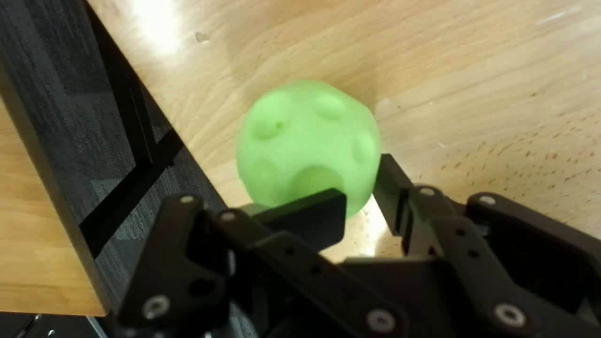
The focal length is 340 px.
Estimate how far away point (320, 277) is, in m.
0.079
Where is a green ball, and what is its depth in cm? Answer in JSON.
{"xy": [310, 143], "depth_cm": 13.6}
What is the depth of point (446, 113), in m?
0.170
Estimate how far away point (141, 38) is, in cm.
16.6
